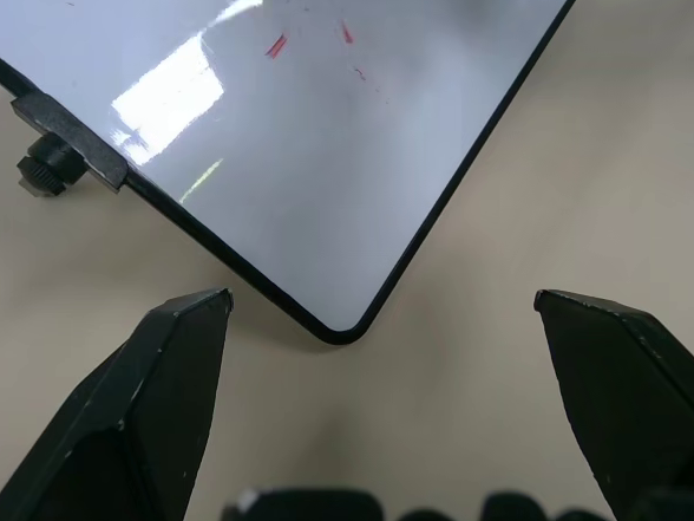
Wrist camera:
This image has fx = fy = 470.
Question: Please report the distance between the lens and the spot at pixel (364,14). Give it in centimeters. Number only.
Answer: 17.4

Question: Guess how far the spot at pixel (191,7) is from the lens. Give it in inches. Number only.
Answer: 5.7

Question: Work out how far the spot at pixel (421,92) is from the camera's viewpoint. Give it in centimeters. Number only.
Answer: 18.4

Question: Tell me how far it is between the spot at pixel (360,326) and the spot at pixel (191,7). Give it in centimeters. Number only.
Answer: 11.7

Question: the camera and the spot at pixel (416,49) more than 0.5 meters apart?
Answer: no

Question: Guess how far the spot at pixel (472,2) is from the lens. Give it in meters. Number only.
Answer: 0.199

